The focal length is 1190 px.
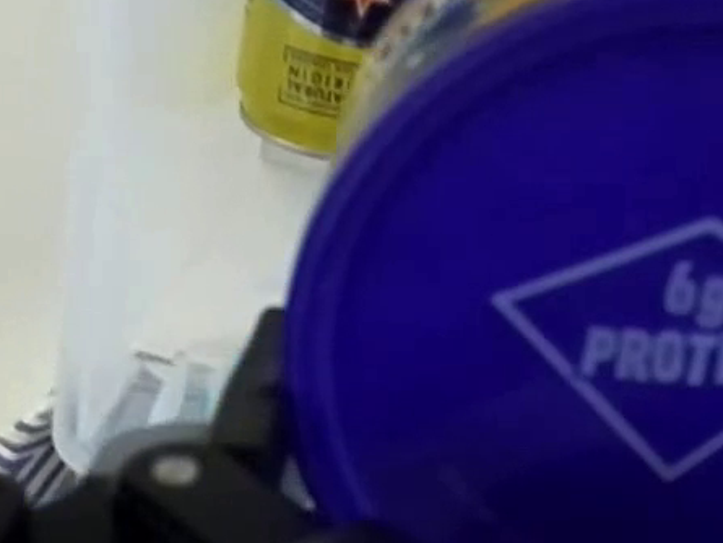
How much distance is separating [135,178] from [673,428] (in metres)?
0.283

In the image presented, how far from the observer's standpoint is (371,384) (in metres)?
0.129

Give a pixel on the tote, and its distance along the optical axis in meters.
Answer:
(143, 43), 0.364 meters

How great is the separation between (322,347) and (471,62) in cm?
3.4

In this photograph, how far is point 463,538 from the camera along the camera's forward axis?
0.136 m

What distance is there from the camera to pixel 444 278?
4.86 inches

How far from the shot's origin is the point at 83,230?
15.63 inches

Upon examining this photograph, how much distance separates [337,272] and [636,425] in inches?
1.45

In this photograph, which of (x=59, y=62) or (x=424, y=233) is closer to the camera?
(x=424, y=233)

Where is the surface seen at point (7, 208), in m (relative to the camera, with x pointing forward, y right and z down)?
(0.399, -0.117, -0.021)

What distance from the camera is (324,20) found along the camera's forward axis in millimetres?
292

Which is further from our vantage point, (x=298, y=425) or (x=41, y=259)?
(x=41, y=259)

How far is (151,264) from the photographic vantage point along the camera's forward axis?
401 millimetres

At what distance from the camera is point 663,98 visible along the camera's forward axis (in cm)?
11.4

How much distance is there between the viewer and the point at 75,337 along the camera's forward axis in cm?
41.0

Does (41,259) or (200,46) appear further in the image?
(41,259)

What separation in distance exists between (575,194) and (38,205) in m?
0.306

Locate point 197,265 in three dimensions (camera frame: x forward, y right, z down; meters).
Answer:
(0.399, -0.054, -0.002)
